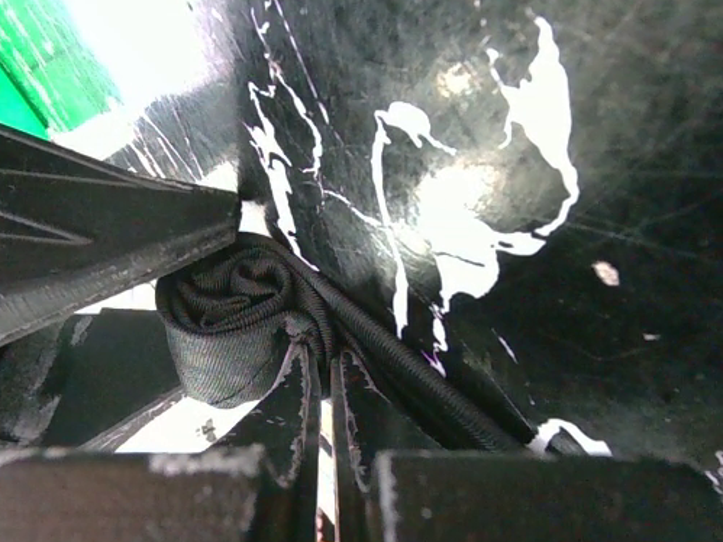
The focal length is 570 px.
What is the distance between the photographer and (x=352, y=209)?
0.319 feet

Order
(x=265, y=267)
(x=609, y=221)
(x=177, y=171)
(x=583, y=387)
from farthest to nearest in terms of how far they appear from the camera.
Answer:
1. (x=177, y=171)
2. (x=265, y=267)
3. (x=583, y=387)
4. (x=609, y=221)

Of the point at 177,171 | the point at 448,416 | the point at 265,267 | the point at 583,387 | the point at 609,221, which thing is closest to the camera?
the point at 609,221

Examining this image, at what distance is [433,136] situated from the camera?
0.067m

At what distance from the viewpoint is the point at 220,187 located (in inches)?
5.98

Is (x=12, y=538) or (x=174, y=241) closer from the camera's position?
(x=12, y=538)

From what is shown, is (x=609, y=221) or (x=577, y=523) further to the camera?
(x=609, y=221)

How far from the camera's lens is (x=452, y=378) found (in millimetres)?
112

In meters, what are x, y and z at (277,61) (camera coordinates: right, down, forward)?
(-0.012, -0.031, 0.084)

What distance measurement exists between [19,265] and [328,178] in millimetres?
68

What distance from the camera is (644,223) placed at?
0.170 feet

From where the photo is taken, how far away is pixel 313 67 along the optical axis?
77 millimetres

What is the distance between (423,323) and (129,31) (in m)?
0.093

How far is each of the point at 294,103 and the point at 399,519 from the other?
70 millimetres

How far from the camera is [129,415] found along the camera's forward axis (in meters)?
0.155

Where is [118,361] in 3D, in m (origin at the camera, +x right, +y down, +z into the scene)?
(-0.073, 0.027, 0.167)

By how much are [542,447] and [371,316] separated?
0.044 metres

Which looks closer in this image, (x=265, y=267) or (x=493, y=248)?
(x=493, y=248)

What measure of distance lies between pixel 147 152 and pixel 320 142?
13.0 cm

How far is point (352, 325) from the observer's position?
0.422 ft

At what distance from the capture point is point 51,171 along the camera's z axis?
133 mm

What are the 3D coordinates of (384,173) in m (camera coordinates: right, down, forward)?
(0.003, -0.014, 0.081)
